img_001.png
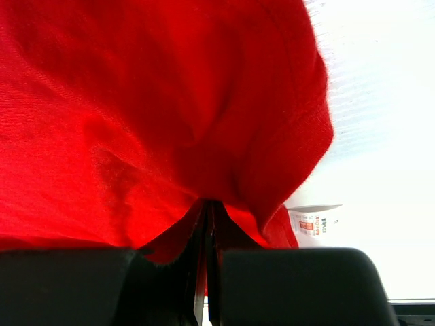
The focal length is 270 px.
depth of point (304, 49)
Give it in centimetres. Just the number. 8.2
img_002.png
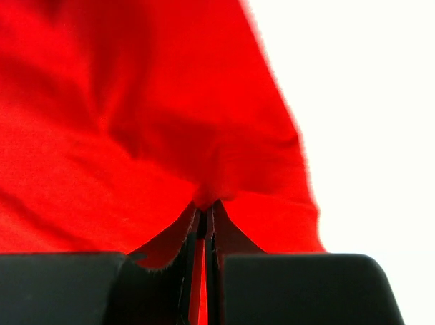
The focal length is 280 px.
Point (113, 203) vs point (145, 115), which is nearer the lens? point (145, 115)
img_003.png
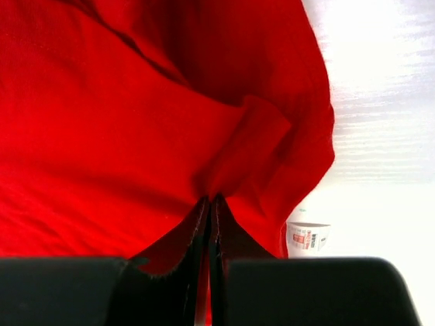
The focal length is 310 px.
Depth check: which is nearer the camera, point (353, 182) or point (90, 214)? point (353, 182)
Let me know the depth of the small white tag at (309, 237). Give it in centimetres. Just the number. 21.1
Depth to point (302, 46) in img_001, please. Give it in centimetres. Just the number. 8.1
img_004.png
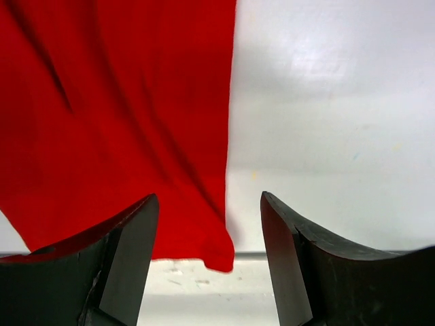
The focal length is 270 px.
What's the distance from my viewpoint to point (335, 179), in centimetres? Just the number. 25.3
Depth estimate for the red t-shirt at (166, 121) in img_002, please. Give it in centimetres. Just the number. 13.9
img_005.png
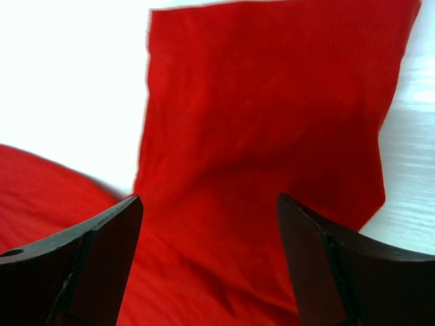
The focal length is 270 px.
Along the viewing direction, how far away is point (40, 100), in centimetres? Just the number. 25.4
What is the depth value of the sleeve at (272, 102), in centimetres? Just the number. 14.2
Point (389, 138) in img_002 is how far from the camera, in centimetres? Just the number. 15.7
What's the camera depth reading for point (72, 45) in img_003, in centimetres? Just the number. 14.1
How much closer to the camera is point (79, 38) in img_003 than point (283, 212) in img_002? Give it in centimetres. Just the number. 3.9
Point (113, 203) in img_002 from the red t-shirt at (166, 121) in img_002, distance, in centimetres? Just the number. 6.5
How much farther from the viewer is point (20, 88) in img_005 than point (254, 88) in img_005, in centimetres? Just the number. 11.8
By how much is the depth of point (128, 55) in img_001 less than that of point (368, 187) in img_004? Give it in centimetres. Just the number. 16.8
